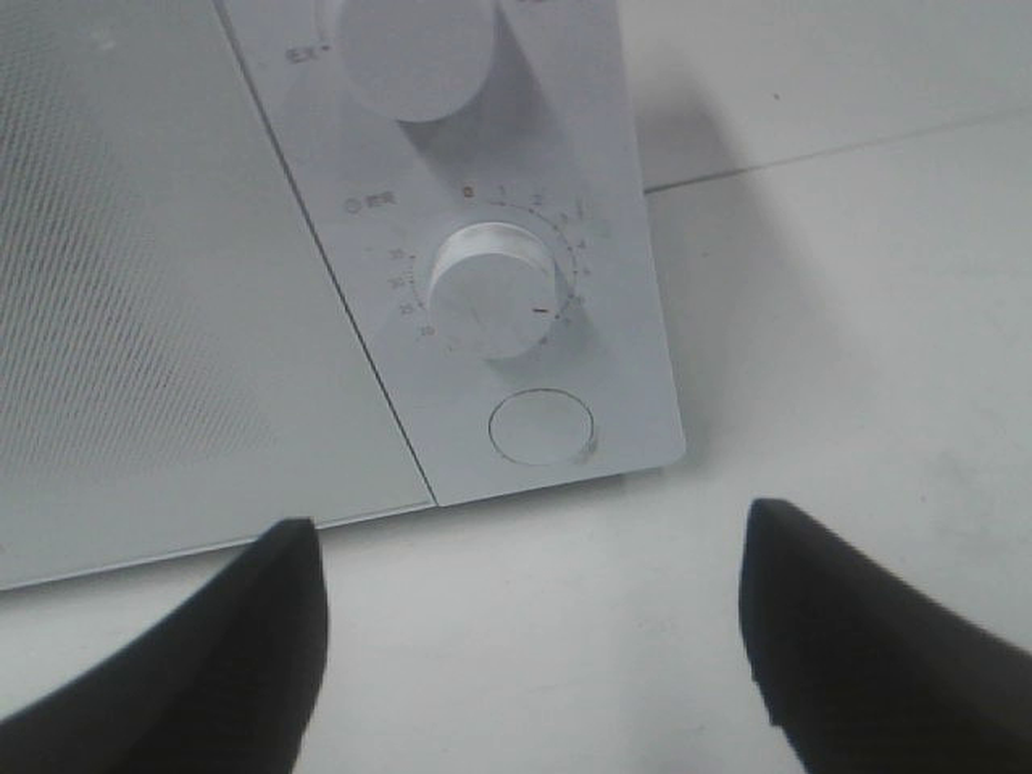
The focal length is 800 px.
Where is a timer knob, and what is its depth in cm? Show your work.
Pixel: (494, 291)
Opposite edges: (434, 268), (559, 313)
Span in the image = √((559 - 434)² + (313 - 268)²) = 133 px
Physical span ≈ 3.7 cm
Depth = focal length · physical span / span in the image = 800 · 3.7 / 133 = 22.3 cm
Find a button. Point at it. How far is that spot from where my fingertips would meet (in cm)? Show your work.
Where the fingertips would meet: at (517, 566), depth ≈ 12.0 cm
Button: at (540, 429), depth ≈ 27.4 cm
Ahead = object depth - fingertip depth = 27.4 - 12.0 = 15.4 cm
Right of the fingertips ≈ 0.8 cm
Down from the fingertips ≈ -0.6 cm
Distance = √(ahead² + right² + down²) = √(15.4² + 0.8² + (-0.6)²) = 15.4 cm
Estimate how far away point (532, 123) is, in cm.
21.2
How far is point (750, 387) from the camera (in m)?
0.34
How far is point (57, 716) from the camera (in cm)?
6.5
